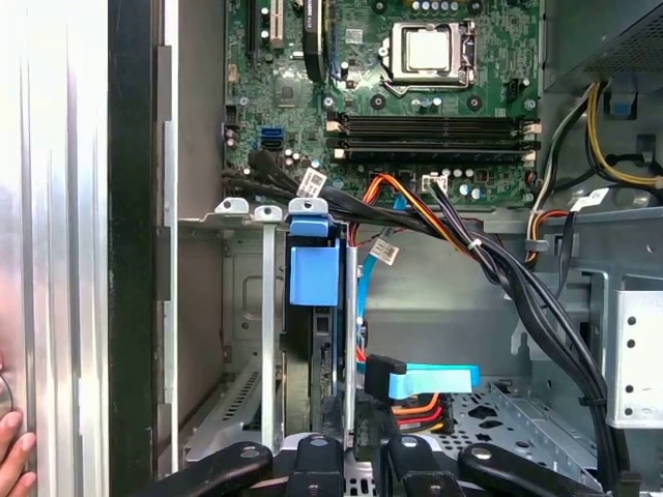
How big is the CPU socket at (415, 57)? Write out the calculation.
Physical span ≈ 7.3 cm
Edges: (381, 58), (475, 57)
Span in pixels = √((475 − 381)² + (58 − 57)²) = 94 px
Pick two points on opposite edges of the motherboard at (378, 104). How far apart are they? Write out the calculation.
Physical span ≈ 24.1 cm
Edges: (227, 104), (537, 104)
Span in pixels = 537 − 227 = 310 px
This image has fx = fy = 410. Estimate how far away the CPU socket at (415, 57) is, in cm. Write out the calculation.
Depth = focal length × physical span ÷ span in pixels = 410 × 7.3 ÷ 94 = 31.8 cm
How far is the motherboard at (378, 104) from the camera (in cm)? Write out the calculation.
Depth = focal length × physical span ÷ span in pixels = 410 × 24.1 ÷ 310 = 31.9 cm
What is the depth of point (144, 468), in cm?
17.0
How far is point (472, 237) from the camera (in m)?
0.270
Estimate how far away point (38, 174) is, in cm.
34.3
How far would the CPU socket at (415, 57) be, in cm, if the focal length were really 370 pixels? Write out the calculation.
Depth = focal length × physical span ÷ span in pixels = 370 × 7.3 ÷ 94 = 28.7 cm
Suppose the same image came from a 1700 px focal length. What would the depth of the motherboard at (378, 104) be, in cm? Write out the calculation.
Depth = focal length × physical span ÷ span in pixels = 1700 × 24.1 ÷ 310 = 132.2 cm
